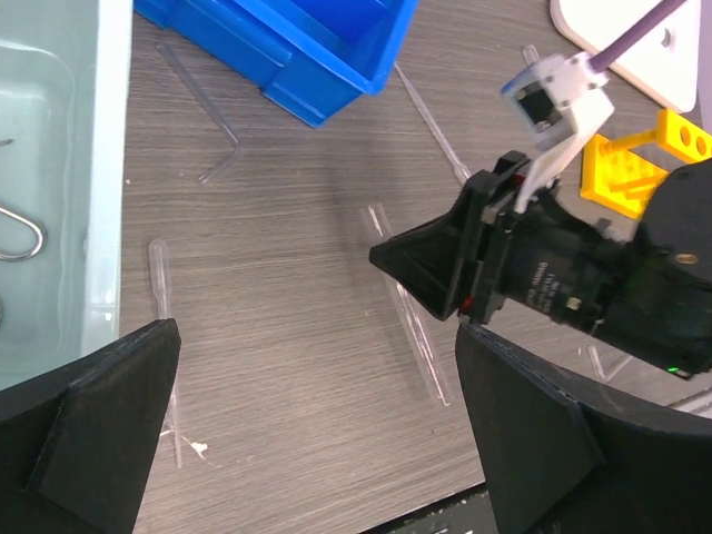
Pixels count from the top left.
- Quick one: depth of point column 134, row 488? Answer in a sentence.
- Point column 134, row 488 sits 11.0 cm from the camera.
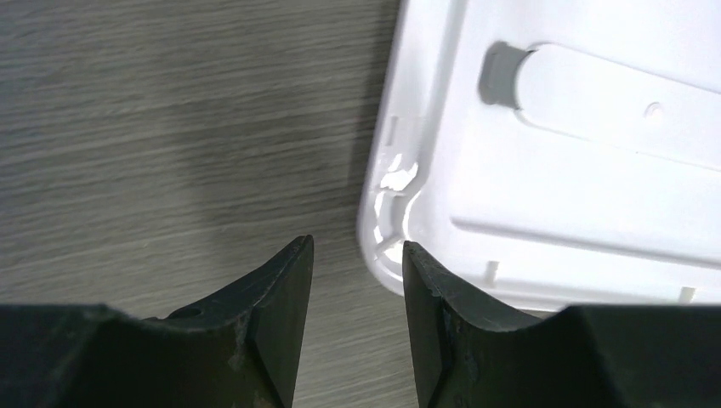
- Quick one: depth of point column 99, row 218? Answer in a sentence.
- Point column 99, row 218 sits 15.4 cm from the camera.
